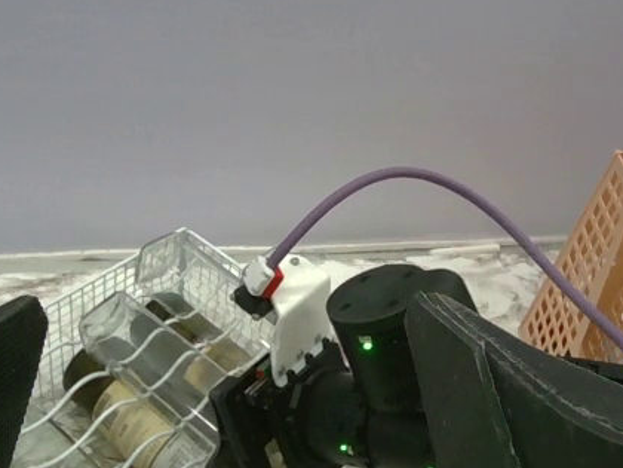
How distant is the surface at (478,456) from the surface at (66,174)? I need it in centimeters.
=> 72.7 centimeters
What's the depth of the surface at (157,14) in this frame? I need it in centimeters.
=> 66.2 centimeters
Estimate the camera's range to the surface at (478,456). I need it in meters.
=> 0.111 meters
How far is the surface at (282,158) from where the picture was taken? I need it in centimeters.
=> 82.6 centimeters
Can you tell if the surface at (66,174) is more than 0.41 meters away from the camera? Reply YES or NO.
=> YES
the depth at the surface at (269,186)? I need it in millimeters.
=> 848 millimeters
